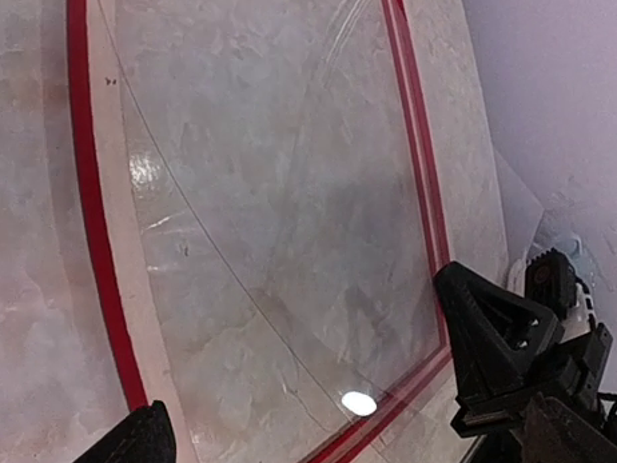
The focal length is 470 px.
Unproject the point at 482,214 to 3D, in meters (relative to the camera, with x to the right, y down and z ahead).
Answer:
(0.221, -0.020, 0.572)

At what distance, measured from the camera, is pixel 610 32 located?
0.563 m

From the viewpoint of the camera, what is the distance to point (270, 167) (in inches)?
10.90

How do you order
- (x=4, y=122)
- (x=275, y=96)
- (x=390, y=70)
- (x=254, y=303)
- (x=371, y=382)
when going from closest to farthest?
1. (x=4, y=122)
2. (x=254, y=303)
3. (x=275, y=96)
4. (x=371, y=382)
5. (x=390, y=70)

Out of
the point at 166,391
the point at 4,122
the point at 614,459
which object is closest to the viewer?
the point at 614,459

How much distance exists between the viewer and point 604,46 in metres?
0.574

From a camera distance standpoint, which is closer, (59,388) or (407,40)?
(59,388)

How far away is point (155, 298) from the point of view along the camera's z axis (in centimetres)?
20.9

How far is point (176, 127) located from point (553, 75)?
63.2 centimetres

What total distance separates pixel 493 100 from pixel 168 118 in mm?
625

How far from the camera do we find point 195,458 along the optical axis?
0.191 meters

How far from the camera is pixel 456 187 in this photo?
50.8 centimetres

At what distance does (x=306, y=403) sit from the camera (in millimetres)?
282

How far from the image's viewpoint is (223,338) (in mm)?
238

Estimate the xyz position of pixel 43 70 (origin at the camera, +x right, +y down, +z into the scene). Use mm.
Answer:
(-113, -66, 170)

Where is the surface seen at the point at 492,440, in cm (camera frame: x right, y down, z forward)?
(22.7, 26.9, 52.7)

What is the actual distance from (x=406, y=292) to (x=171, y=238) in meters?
0.234

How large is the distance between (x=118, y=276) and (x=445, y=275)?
174 millimetres

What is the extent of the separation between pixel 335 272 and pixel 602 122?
54.1cm

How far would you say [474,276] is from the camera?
10.36 inches

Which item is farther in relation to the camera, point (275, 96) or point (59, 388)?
point (275, 96)

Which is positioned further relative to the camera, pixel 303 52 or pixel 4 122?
pixel 303 52

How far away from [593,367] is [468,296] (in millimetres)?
83
